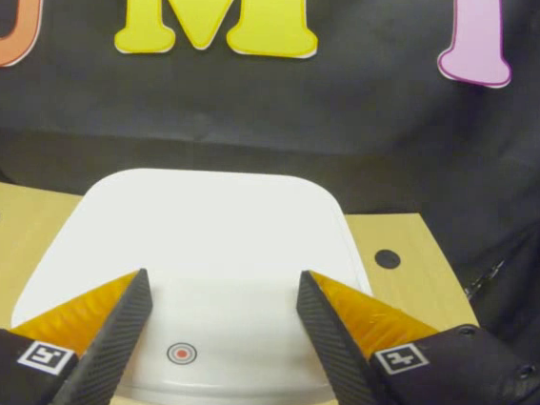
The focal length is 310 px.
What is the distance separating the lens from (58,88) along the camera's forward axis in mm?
448

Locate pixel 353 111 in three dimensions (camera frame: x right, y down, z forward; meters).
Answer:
(0.145, -0.170, 0.492)

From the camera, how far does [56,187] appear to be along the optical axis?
60.2 cm

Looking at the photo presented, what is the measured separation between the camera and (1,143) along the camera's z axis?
514 millimetres

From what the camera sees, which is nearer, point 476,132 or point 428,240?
point 476,132

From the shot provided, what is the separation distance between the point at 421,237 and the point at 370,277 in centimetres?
18.3

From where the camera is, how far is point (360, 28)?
1.324 ft

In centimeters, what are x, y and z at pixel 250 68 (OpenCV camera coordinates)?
(-2.5, -23.8, 45.0)

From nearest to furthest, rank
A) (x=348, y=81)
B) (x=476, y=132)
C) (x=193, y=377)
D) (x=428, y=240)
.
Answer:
1. (x=193, y=377)
2. (x=348, y=81)
3. (x=476, y=132)
4. (x=428, y=240)

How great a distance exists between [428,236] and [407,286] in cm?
16.8

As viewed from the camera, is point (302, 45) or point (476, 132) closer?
point (302, 45)

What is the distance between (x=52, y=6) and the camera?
347mm

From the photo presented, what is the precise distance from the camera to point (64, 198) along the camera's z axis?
0.59 metres

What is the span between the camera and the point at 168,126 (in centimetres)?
50.8

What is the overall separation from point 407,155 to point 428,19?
0.938 feet

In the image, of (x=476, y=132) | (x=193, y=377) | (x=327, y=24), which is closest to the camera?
(x=193, y=377)

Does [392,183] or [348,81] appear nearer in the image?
[348,81]

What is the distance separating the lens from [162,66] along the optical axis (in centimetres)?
44.2

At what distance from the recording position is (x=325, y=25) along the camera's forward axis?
404 millimetres

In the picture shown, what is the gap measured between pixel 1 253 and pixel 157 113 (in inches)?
17.18

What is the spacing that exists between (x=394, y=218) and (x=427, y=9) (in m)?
0.48

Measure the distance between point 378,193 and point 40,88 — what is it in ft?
2.36

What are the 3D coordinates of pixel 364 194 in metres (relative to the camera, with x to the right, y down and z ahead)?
(0.194, -0.016, 0.619)
